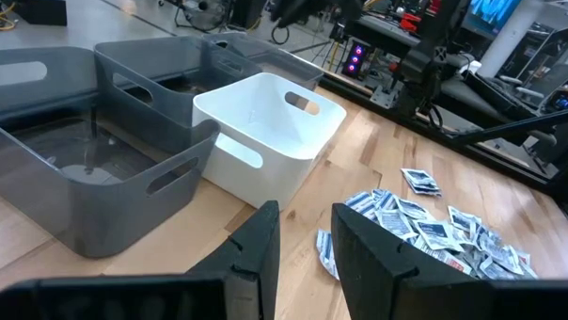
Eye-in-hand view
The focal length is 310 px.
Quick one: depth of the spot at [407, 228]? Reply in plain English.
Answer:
From where the picture was taken, the spot at [407, 228] is about 0.384 metres away.
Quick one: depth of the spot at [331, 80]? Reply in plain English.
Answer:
From where the picture was taken, the spot at [331, 80] is about 0.806 metres away.
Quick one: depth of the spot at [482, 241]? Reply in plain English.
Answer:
From where the picture was taken, the spot at [482, 241] is about 0.415 metres away.
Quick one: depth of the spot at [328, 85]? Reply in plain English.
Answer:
From where the picture was taken, the spot at [328, 85] is about 0.802 metres away.
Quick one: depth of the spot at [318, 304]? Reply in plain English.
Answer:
From where the picture was taken, the spot at [318, 304] is about 0.275 metres away.
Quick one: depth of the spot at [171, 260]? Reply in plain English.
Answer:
From where the picture was taken, the spot at [171, 260] is about 0.266 metres away.
